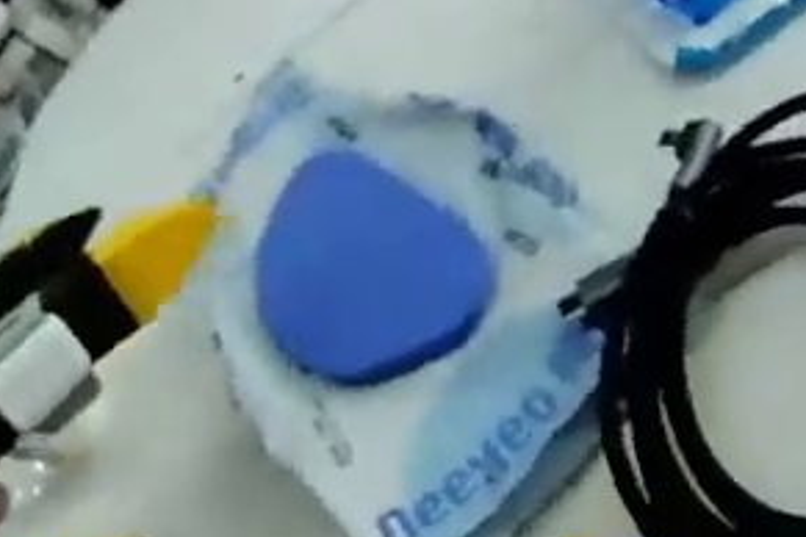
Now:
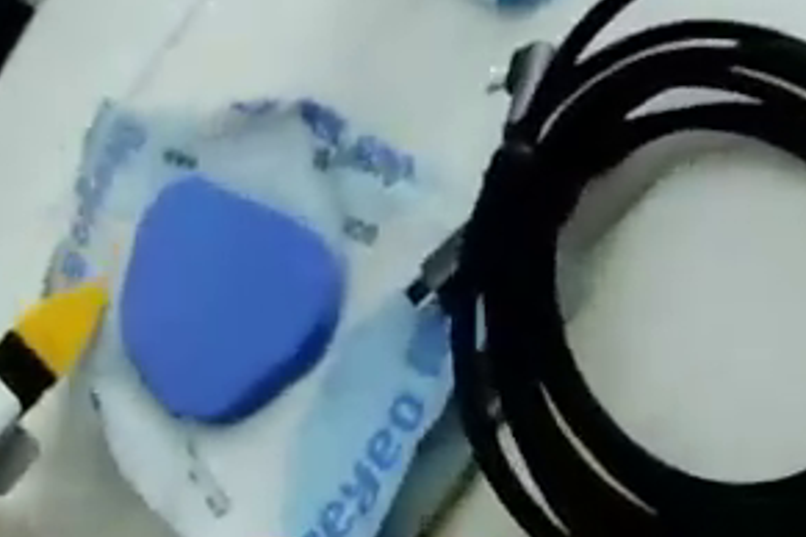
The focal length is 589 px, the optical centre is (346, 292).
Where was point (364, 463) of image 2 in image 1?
[492, 442]
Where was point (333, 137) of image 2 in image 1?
[505, 151]
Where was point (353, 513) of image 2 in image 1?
[477, 483]
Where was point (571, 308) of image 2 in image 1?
[693, 342]
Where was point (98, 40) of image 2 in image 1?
out of view
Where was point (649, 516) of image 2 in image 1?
[729, 529]
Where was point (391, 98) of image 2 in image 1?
[563, 126]
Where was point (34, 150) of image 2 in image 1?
[166, 80]
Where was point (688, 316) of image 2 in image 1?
[779, 374]
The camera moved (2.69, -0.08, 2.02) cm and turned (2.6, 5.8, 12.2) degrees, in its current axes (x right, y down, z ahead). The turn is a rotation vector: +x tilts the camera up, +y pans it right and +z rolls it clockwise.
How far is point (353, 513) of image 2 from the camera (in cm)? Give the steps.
Same point in image 1: (477, 483)
Lens distortion: too large to triangulate
Depth ≈ 12.0 cm
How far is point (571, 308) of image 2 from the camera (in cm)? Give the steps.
Same point in image 1: (693, 342)
Lens distortion: too large to triangulate
Depth ≈ 11.3 cm
